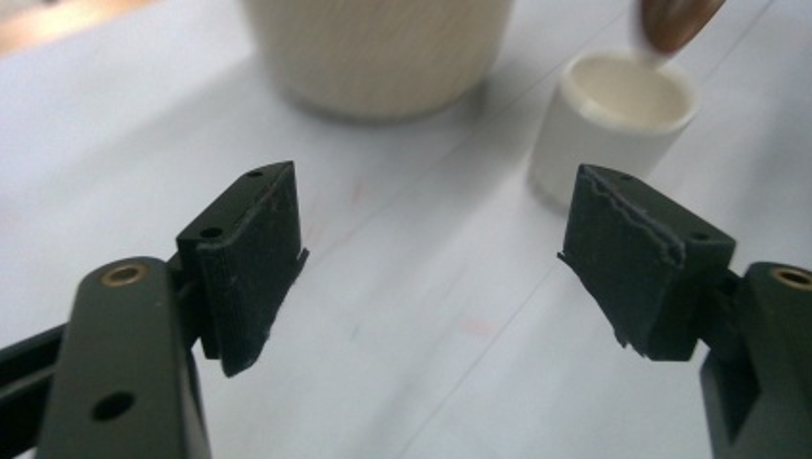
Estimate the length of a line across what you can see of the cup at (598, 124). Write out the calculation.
Real size: about 5.8 cm
Opposite edges: (554, 95), (656, 163)
Apparent size = sqrt((656 - 554)^2 + (163 - 95)^2) = 123 px
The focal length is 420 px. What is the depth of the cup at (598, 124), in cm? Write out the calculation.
Distance from the camera = focal length * real size / apparent size = 420 * 5.8 / 123 = 19.8 cm
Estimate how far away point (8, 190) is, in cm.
23.1
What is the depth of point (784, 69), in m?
0.332
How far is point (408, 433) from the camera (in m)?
0.170
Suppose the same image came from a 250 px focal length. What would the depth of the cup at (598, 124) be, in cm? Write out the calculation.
Distance from the camera = focal length * real size / apparent size = 250 * 5.8 / 123 = 11.8 cm
